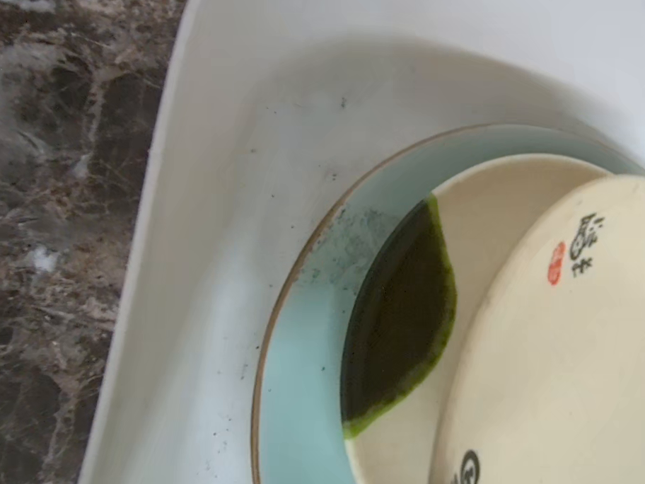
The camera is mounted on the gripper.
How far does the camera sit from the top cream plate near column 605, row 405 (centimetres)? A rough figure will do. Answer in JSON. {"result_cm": 14}
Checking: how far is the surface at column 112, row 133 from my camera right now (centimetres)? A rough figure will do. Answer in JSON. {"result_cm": 20}
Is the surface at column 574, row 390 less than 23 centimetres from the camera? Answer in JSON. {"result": true}
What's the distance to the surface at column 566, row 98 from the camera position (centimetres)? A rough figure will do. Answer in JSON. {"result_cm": 19}
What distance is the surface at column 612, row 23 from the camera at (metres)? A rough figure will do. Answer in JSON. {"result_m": 0.14}
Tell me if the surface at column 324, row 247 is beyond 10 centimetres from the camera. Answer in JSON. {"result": true}
